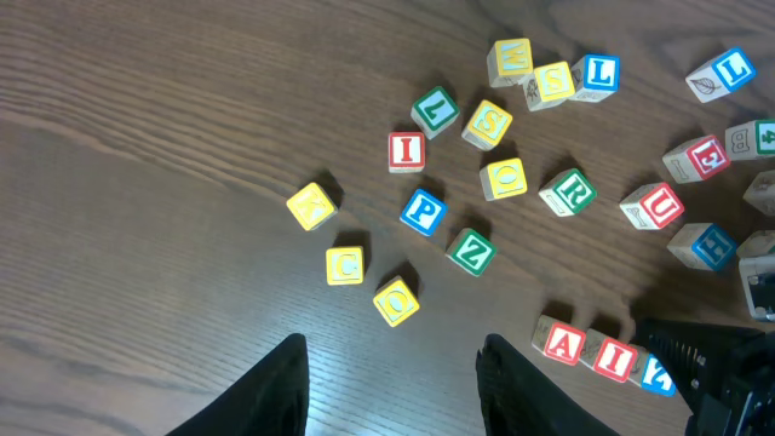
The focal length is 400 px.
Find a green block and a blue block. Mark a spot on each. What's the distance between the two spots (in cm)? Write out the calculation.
Green block: at (472, 252), depth: about 33.0 cm
Blue block: at (424, 213), depth: about 33.0 cm
Difference in the image plane: about 5.2 cm
Depth difference = 33.0 - 33.0 = 0.0 cm
Straight-line distance = sqrt(difference in the image plane^2 + depth difference^2) = sqrt(5.2^2 + 0.0^2) = 5.2 cm
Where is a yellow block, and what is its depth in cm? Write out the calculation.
Location: (396, 303)
Edge pixels: (384, 286), (406, 317)
Size in pixels = sqrt((406 - 384)^2 + (317 - 286)^2) = 38 px
Actual size: about 3.2 cm
Depth = focal length * actual size / size in pixels = 400 * 3.2 / 38 = 33.7 cm
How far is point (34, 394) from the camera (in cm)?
35.1
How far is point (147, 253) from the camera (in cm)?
35.6
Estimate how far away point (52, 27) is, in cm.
36.2
